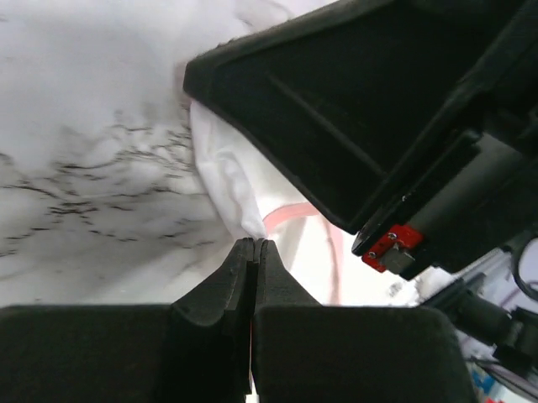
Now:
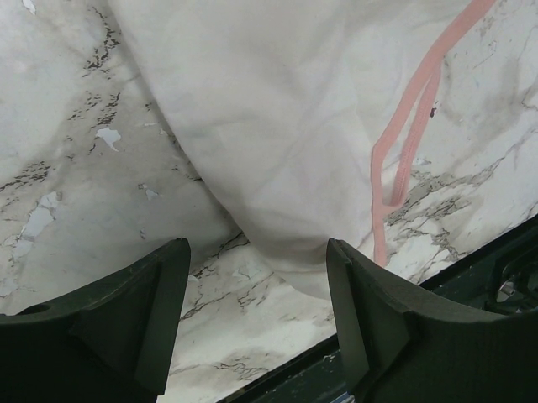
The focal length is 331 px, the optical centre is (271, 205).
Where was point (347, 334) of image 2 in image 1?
on the gripper
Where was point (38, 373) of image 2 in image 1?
on the gripper
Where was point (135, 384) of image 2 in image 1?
on the gripper
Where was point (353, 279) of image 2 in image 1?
on the gripper
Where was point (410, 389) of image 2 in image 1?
on the gripper
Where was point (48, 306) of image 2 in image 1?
on the gripper
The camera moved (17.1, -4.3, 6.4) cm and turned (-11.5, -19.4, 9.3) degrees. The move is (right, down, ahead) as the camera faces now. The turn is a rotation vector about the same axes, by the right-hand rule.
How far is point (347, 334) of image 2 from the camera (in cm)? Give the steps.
In image 1: it moves with the camera, so can't triangulate
Depth: about 11.0 cm
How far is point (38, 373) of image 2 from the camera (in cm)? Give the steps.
In image 1: it moves with the camera, so can't triangulate
Depth: about 5.6 cm
